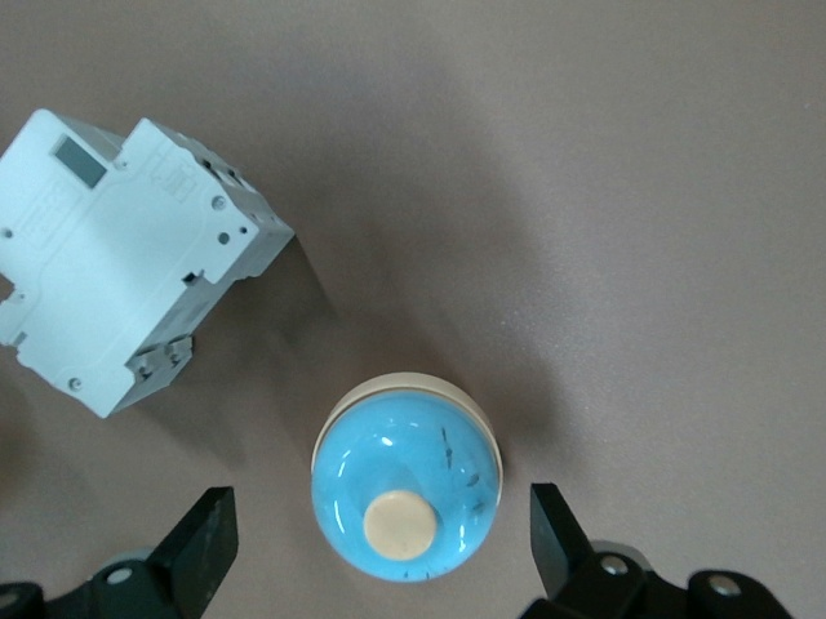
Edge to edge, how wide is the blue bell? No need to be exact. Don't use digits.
six centimetres
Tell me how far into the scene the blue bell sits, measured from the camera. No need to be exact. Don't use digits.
thirteen centimetres
